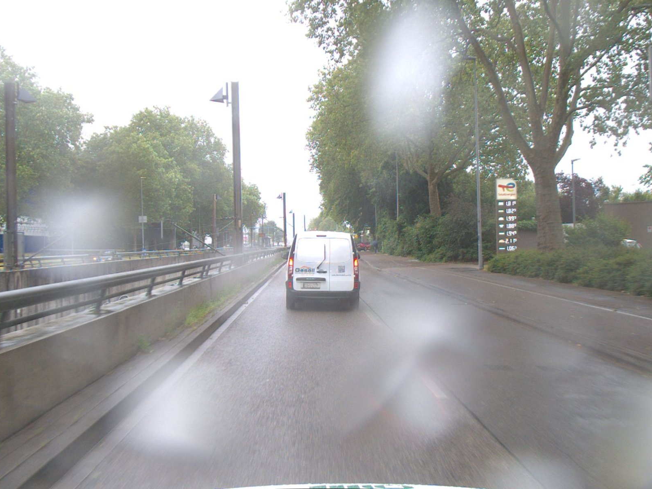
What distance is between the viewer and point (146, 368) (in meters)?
7.48

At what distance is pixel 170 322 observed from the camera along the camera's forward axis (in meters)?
10.2

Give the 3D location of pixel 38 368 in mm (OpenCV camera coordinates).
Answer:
(-2227, 912, 5108)

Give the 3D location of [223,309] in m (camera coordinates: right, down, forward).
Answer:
(-2.13, 1.30, 13.72)

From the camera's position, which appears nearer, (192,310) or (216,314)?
(192,310)

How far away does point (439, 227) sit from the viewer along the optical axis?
46974mm

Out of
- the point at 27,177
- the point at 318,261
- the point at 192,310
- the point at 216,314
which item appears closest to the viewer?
the point at 192,310

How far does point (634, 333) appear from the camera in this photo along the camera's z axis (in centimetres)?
1057

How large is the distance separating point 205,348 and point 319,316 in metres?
4.80

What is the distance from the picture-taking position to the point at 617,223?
27841 millimetres

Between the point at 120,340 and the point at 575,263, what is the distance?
57.5 feet

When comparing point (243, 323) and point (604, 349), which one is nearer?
point (604, 349)

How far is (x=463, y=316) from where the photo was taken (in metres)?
14.3

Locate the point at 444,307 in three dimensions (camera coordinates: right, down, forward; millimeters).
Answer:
(2962, 1501, 16400)

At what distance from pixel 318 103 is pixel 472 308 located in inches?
1263

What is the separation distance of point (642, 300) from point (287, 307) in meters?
8.29

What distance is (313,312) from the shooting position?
14620mm

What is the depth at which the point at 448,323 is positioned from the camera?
13.1m

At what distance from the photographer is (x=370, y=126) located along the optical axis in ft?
181

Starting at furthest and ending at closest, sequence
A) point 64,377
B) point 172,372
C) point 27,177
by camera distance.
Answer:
point 27,177 → point 172,372 → point 64,377

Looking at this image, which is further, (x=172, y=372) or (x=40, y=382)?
(x=172, y=372)

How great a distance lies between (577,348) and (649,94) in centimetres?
733

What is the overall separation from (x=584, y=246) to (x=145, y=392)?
24025 mm
